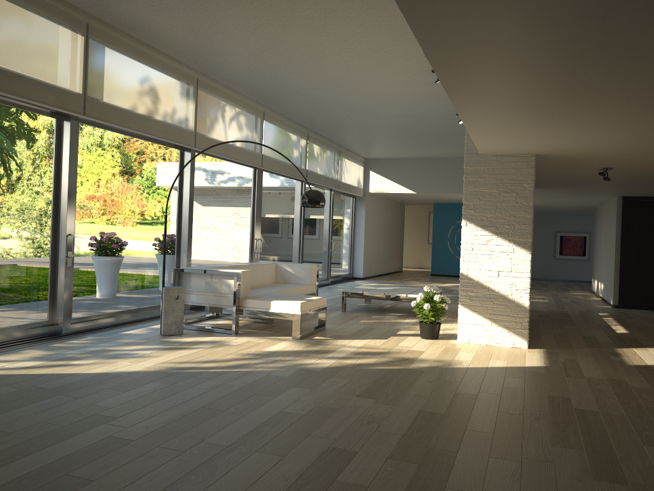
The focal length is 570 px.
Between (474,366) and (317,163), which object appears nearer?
(474,366)

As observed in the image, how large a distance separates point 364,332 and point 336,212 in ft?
23.1

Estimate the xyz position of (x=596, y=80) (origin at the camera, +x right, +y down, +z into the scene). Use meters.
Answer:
(1.48, -0.86, 3.11)

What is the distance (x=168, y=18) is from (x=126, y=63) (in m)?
0.82

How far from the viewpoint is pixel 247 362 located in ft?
15.0

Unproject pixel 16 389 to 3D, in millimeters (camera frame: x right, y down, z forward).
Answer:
(-1961, 957, 3583)

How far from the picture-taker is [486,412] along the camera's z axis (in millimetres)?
3496

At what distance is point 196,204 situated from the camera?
731 centimetres

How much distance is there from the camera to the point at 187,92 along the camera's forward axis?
6911 millimetres

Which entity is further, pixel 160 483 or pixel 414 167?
pixel 414 167

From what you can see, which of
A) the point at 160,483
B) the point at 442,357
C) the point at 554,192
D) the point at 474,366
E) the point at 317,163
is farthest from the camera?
the point at 317,163

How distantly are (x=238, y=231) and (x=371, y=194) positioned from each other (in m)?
6.90

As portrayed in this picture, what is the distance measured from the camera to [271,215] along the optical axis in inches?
371

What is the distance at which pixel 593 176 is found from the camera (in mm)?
7309

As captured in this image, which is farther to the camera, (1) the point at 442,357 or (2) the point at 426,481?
(1) the point at 442,357

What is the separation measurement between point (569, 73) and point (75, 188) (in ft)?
14.6

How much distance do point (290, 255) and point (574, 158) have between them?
5571mm

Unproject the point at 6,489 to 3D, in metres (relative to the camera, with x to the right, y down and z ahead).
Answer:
(-1.26, 0.99, 2.23)

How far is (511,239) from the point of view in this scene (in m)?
5.74

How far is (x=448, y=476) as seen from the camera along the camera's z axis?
2.51 meters

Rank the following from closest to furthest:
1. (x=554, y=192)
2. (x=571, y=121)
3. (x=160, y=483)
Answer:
1. (x=160, y=483)
2. (x=571, y=121)
3. (x=554, y=192)

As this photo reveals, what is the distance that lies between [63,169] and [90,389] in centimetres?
256

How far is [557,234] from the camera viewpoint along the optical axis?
1693 cm
